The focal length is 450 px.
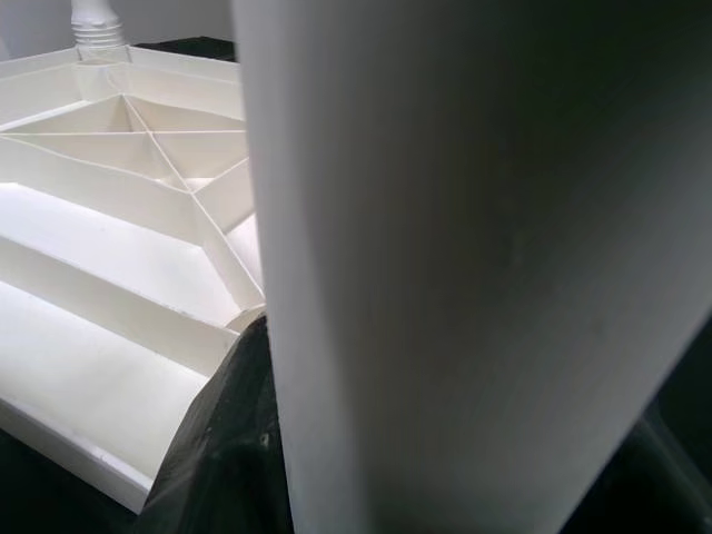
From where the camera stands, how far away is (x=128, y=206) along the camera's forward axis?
22.7 centimetres

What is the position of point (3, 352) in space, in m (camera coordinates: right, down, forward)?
(-0.123, 0.032, 0.157)

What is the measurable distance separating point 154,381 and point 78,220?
4.74 inches

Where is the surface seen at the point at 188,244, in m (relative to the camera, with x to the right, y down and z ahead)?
(-0.082, -0.009, 0.220)

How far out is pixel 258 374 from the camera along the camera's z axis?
65 millimetres

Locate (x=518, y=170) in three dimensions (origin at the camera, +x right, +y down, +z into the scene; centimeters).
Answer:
(1.5, -0.8, 4.1)

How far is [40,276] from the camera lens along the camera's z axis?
175 millimetres

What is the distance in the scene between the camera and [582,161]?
41 millimetres

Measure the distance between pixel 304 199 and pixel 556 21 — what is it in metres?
0.03

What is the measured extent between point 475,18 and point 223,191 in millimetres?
220

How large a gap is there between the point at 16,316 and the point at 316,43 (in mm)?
188

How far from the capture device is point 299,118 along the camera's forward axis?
45mm

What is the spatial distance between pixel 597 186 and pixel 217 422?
0.172ft

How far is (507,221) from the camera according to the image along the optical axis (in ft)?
0.14

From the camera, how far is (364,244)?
46 millimetres

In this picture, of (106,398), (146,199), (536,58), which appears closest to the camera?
(536,58)

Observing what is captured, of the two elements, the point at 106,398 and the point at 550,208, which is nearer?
the point at 550,208

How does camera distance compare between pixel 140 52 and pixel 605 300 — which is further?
pixel 140 52

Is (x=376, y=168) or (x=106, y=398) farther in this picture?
(x=106, y=398)

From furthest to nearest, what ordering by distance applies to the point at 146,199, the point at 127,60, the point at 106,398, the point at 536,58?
the point at 127,60 > the point at 146,199 > the point at 106,398 > the point at 536,58

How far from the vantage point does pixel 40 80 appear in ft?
1.17

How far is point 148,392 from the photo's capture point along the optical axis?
14.8 cm
